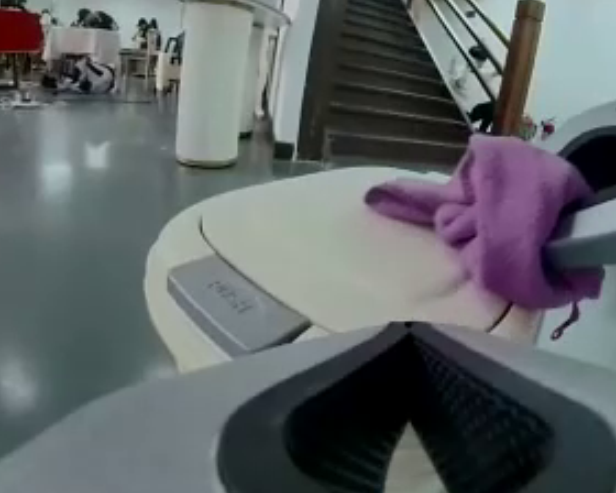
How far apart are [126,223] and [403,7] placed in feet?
12.590

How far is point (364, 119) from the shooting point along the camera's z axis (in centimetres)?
210.1

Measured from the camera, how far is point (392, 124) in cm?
213.6

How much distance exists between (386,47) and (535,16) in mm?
1443

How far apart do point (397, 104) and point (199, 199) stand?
1.705 metres

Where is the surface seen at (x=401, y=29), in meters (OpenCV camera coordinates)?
(0.865, -2.239, 2.872)

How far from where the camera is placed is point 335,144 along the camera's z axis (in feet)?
6.352

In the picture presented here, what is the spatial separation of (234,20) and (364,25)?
2135 millimetres

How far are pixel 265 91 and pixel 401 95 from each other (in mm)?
1250

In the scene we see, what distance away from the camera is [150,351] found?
0.629 m

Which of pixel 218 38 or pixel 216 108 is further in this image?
pixel 216 108

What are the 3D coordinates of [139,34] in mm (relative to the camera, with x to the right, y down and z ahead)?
(-3690, -3964, 5926)

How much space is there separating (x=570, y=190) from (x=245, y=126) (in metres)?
2.221

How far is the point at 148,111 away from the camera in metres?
2.693

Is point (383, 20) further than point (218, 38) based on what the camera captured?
Yes

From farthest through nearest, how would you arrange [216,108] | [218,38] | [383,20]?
[383,20] > [216,108] > [218,38]

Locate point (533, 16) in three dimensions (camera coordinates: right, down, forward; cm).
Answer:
(142.1, -149.5, 148.3)

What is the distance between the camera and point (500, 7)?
302.7 centimetres

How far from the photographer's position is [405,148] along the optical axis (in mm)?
2034

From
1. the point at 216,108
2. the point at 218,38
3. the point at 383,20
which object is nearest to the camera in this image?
the point at 218,38

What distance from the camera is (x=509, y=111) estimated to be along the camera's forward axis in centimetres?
183.8

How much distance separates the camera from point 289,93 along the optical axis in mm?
1619
